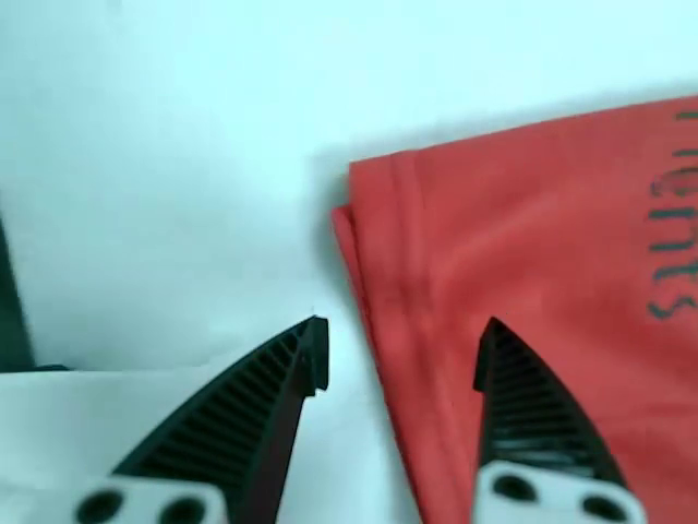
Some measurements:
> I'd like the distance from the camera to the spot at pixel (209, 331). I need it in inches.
6.4 in
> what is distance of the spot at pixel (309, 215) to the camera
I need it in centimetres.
15.0 cm
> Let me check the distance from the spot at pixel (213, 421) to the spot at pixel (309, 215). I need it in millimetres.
74 mm
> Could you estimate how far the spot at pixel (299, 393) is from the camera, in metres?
0.115 m
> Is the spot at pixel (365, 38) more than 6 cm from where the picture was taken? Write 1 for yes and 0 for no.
1
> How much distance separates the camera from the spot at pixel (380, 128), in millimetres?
141 mm
